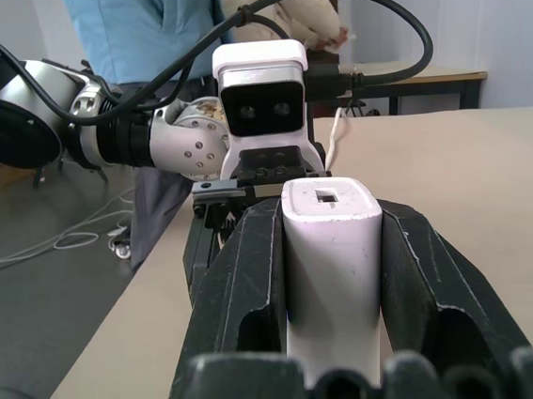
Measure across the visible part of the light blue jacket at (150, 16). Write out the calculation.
Real size ≈ 34.6 cm
Edge pixels: (70, 16), (222, 16)
Apparent size = 222 − 70 = 152 px
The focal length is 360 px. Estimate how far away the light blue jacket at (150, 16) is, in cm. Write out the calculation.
Distance = focal length × real size ÷ apparent size = 360 × 34.6 ÷ 152 = 81.9 cm
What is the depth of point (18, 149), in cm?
24.9
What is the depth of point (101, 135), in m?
0.265
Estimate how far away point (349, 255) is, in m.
0.077
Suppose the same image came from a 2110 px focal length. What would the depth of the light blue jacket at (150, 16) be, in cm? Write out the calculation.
Distance = focal length × real size ÷ apparent size = 2110 × 34.6 ÷ 152 = 480.3 cm
